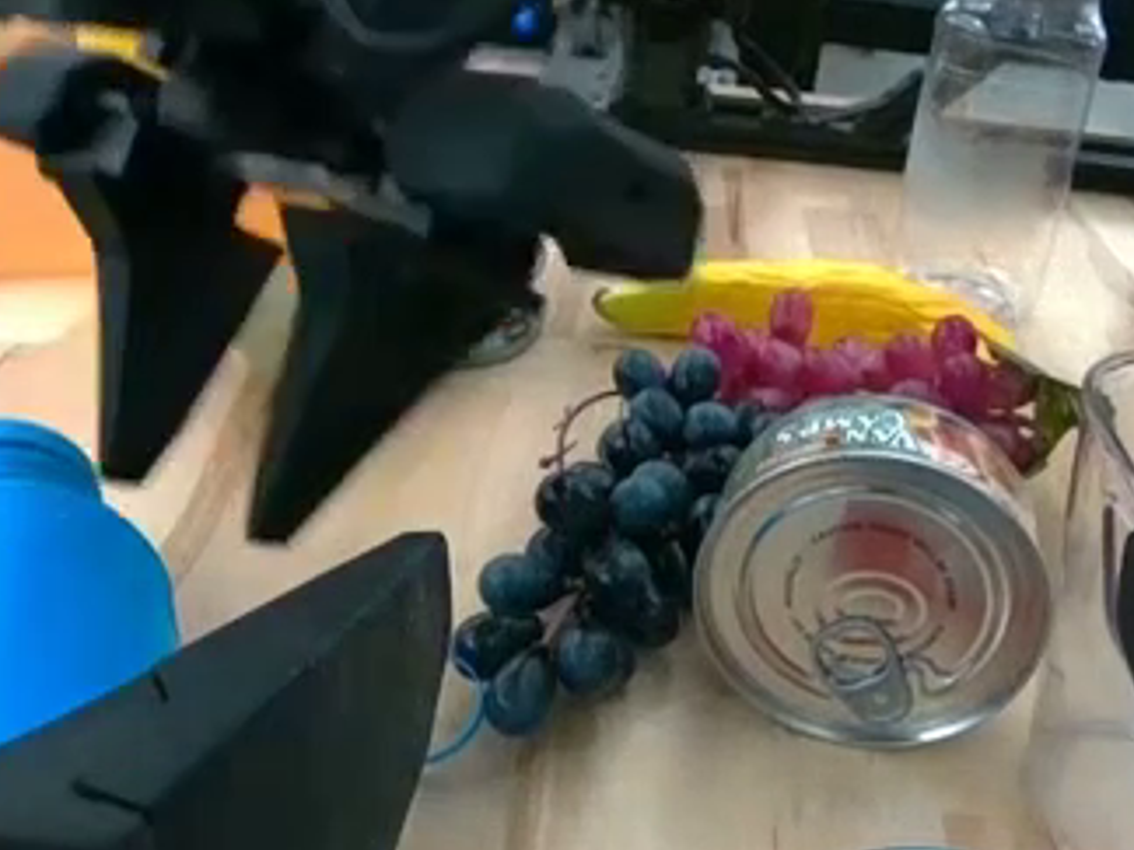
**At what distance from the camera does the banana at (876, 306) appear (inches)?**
Somewhere near 18.2 inches.

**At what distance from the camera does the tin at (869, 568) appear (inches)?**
Somewhere near 10.6 inches.

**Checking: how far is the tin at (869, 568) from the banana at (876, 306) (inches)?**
~8.3 inches

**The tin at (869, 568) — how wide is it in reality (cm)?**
I'd estimate 8.1 centimeters.

